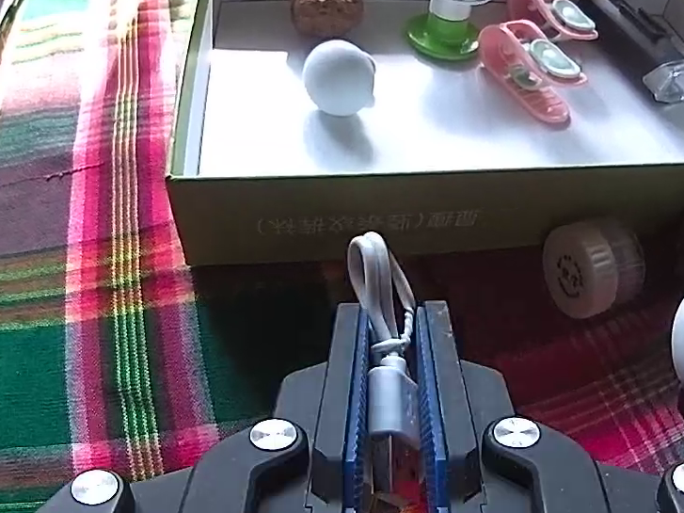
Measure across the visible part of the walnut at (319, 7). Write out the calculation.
Actual span ≈ 3.0 cm
Edge pixels: (290, 7), (364, 7)
Span in the image = 364 - 290 = 74 px
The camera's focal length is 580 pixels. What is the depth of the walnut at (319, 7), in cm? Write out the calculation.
Depth = focal length * actual span / span in the image = 580 * 3.0 / 74 = 23.5 cm
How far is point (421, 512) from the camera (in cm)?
11.9
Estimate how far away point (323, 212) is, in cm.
14.4
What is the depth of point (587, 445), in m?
0.134
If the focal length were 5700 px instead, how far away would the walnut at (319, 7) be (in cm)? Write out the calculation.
Depth = focal length * actual span / span in the image = 5700 * 3.0 / 74 = 231.1 cm
